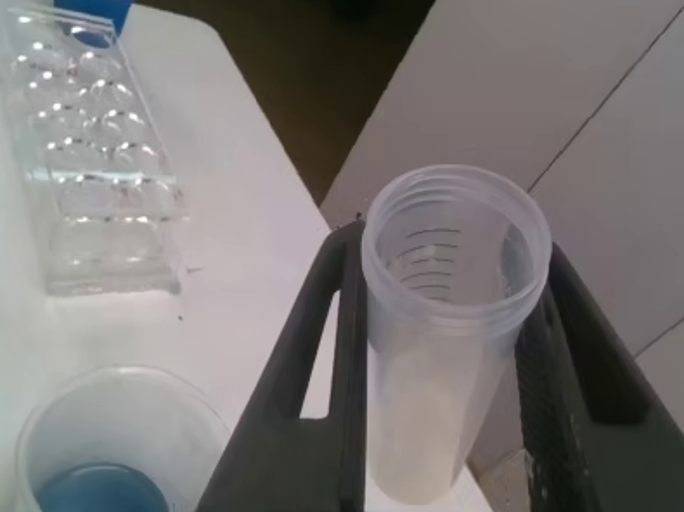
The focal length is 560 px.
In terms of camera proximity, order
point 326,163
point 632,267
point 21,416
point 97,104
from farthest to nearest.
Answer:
point 326,163
point 632,267
point 97,104
point 21,416

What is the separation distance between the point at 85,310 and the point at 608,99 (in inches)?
38.93

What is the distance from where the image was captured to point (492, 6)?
43.37 inches

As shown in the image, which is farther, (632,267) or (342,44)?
(342,44)

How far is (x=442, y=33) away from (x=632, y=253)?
0.597m

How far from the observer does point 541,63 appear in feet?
3.556

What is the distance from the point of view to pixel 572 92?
3.494 ft

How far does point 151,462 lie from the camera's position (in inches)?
11.64

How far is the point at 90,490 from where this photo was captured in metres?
0.295

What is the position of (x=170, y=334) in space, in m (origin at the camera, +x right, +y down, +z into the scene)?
(-0.116, 0.054, 0.393)

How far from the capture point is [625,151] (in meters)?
1.007

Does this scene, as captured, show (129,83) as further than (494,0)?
No

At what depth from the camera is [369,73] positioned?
281.3 centimetres

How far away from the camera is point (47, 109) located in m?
0.416

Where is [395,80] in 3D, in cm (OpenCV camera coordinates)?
(12.4, -39.8, 127.9)

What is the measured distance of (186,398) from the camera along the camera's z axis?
0.250 meters

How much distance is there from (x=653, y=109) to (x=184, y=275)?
0.902 metres

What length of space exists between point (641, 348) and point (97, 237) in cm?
97.8

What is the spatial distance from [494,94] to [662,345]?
0.597 meters

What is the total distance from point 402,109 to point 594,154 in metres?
0.444

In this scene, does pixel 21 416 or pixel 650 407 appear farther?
pixel 21 416

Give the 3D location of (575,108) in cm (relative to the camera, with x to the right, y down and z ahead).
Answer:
(45.8, -29.0, 107.0)

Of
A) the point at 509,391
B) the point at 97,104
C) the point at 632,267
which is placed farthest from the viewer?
the point at 509,391
